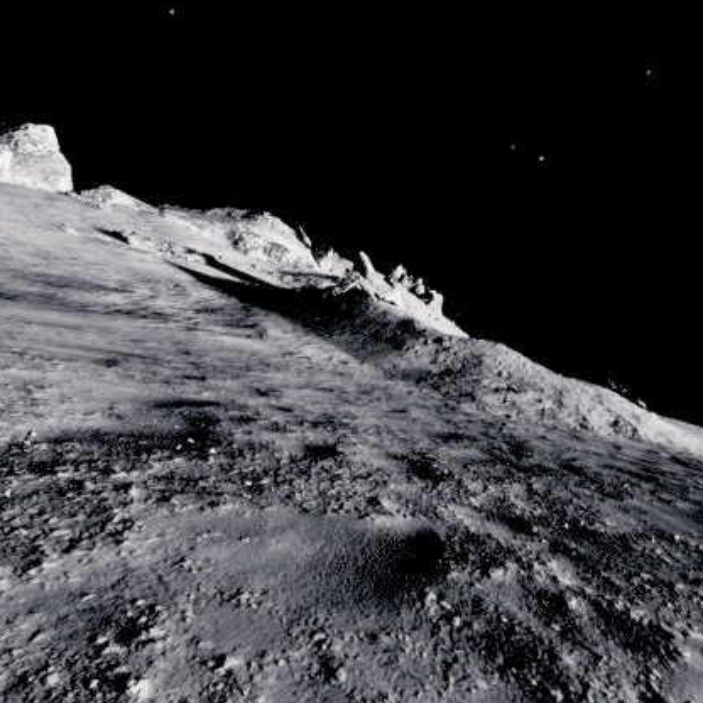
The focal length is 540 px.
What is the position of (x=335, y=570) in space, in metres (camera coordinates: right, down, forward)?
(-0.07, 1.06, 2.51)

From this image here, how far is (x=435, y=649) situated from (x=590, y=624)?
0.94 metres

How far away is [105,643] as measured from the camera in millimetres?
1737

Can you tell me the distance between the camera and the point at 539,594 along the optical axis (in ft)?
8.57

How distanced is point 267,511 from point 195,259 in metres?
38.7

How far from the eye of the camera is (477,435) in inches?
370

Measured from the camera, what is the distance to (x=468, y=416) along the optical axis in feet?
43.0

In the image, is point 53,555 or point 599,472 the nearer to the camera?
point 53,555

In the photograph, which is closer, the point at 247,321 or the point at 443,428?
the point at 443,428

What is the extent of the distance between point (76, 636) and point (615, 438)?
18826 mm

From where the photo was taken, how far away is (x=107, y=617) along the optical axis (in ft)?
6.17

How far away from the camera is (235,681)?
1.62 meters

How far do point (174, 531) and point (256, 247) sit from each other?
50156 millimetres

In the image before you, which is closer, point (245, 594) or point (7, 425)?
point (245, 594)

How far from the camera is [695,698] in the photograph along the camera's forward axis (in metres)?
1.81

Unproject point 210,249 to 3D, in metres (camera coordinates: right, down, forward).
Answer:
(-11.10, -7.85, 46.33)

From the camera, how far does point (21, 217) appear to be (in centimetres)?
3300

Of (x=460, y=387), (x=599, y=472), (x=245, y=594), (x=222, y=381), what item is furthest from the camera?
(x=460, y=387)

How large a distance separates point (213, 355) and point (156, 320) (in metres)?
7.02

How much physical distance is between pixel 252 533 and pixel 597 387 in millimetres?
30713

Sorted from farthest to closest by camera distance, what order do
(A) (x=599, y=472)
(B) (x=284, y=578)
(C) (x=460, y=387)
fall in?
(C) (x=460, y=387), (A) (x=599, y=472), (B) (x=284, y=578)

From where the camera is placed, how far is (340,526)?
122 inches

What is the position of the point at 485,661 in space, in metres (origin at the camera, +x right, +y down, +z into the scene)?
(0.51, 1.19, 1.89)
